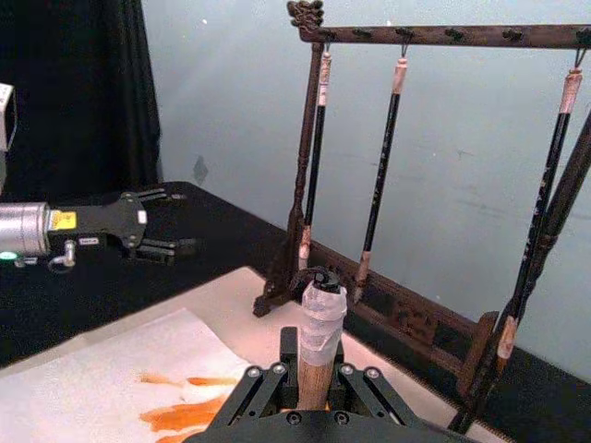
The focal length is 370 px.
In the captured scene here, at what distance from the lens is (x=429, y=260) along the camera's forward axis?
20.45 inches

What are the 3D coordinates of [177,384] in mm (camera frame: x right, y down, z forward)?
(-117, 165, 367)

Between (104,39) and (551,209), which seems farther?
(104,39)

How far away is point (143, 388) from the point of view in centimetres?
36.0

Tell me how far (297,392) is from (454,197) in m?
0.406

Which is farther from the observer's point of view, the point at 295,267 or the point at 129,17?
the point at 129,17

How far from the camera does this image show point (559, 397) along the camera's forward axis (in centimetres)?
38.8

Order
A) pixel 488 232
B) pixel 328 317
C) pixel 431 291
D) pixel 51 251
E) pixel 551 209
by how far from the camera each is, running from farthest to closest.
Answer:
pixel 431 291 > pixel 488 232 > pixel 51 251 > pixel 551 209 > pixel 328 317

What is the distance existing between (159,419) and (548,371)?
43.0cm

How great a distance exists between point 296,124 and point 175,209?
33.2 centimetres

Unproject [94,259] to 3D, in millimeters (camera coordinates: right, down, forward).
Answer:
(-321, 61, 583)

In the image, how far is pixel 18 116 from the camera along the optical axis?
2.649 feet

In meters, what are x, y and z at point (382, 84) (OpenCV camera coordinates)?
(0.124, -0.190, 0.501)

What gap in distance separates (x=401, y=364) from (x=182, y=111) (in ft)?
2.465

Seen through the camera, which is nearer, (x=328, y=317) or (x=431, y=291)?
(x=328, y=317)

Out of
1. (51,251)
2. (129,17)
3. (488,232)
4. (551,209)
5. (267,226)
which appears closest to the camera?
(551,209)

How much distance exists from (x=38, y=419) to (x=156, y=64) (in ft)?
2.724

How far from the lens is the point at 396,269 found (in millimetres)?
563

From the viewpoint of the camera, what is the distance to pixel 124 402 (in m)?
0.344

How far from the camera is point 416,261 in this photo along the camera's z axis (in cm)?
53.4

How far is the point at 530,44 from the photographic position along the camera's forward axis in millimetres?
244

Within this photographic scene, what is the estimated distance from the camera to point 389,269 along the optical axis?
57.3 centimetres

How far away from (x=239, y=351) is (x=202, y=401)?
0.080 metres
